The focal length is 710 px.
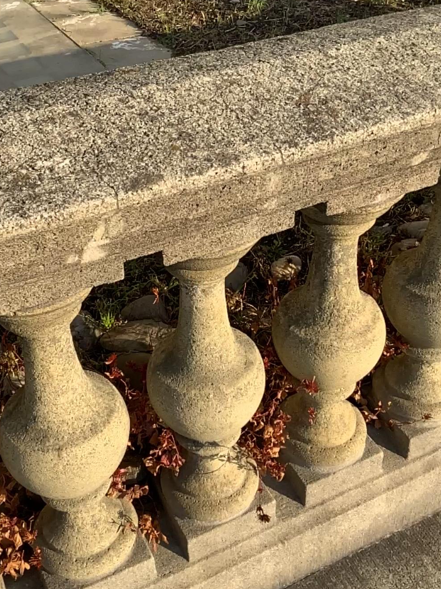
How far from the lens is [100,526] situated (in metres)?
1.23

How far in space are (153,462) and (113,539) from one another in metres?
0.20

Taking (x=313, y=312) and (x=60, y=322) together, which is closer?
(x=60, y=322)

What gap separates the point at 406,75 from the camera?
0.92 metres

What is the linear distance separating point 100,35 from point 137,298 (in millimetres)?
2403

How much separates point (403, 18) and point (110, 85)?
49 cm

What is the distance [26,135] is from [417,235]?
139 cm

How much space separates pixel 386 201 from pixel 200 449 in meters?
0.55

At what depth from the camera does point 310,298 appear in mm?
1250

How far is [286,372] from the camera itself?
1.31 m

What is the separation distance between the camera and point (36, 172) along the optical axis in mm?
742

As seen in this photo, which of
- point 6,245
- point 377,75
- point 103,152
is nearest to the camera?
point 6,245

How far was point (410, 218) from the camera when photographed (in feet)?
6.68

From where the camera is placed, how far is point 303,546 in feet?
4.79

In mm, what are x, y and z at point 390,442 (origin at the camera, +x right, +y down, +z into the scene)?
(352, 306, 1496)

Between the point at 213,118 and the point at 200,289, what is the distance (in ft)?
1.05

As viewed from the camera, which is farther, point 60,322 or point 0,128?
point 60,322

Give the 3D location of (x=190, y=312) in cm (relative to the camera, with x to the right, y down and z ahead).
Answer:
(-5, 3, 111)

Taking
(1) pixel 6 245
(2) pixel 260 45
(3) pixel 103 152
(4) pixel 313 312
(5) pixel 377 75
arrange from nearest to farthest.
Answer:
1. (1) pixel 6 245
2. (3) pixel 103 152
3. (5) pixel 377 75
4. (2) pixel 260 45
5. (4) pixel 313 312

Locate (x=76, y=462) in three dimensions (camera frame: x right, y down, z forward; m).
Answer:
(-0.22, 0.25, 1.07)

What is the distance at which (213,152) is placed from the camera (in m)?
0.78

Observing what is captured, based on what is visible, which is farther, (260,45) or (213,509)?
(213,509)

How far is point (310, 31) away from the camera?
1061 millimetres
